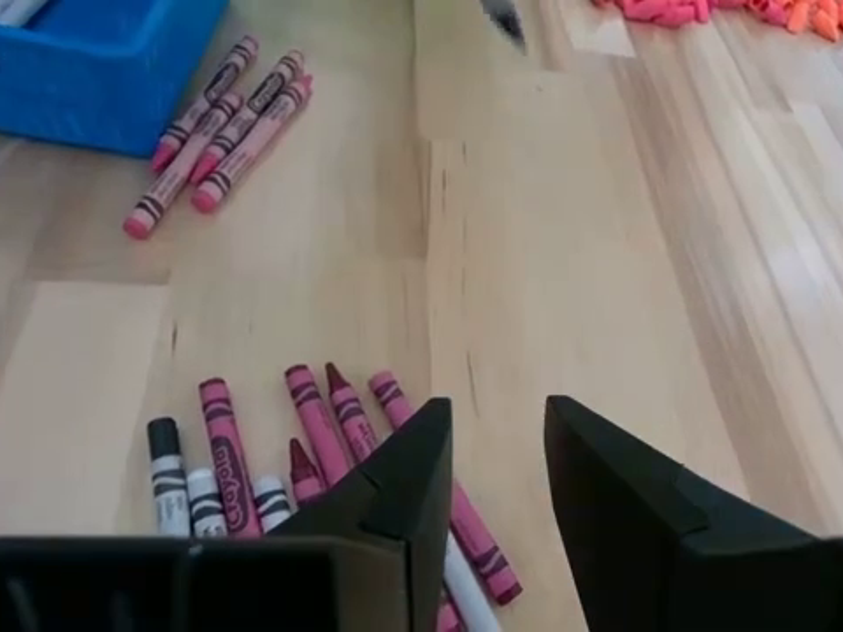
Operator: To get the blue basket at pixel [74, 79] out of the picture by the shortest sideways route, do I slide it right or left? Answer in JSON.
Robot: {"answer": "left"}
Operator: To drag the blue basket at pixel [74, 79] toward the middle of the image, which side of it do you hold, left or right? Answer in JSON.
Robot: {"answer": "right"}
